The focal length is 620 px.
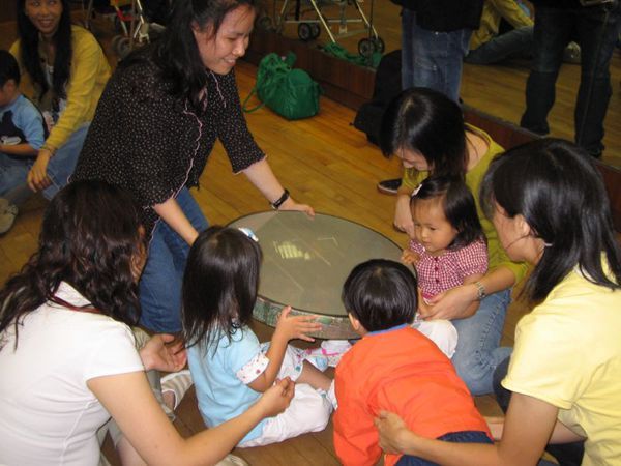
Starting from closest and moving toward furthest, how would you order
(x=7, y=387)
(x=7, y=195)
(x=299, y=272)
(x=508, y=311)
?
1. (x=7, y=387)
2. (x=299, y=272)
3. (x=508, y=311)
4. (x=7, y=195)

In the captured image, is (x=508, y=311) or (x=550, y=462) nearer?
(x=550, y=462)

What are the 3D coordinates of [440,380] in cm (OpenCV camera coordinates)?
(30, 34, 142)

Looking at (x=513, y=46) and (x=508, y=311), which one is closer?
(x=508, y=311)

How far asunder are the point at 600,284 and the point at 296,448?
3.50 ft

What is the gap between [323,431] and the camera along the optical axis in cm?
193

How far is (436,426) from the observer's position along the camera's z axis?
1.36 meters

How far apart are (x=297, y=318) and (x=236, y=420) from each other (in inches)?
12.6

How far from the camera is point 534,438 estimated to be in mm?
1187

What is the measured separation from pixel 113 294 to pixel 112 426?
0.55 m

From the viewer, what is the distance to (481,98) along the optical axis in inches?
145

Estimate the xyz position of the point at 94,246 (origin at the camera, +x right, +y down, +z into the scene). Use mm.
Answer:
(-434, 28, 1249)

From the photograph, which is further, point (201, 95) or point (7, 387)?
point (201, 95)

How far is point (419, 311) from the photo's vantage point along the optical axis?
1893mm

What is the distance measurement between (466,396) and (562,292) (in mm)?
391

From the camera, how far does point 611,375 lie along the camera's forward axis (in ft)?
3.77

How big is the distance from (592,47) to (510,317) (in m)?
1.41

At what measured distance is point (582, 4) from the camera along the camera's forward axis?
2.84 meters

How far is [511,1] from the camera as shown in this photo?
409 centimetres

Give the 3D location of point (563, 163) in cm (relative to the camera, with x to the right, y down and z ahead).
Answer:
(48, -13, 119)

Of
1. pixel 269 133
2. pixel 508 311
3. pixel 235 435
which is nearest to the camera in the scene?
pixel 235 435

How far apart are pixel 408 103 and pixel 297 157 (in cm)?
179

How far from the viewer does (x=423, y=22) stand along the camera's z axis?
9.19 feet
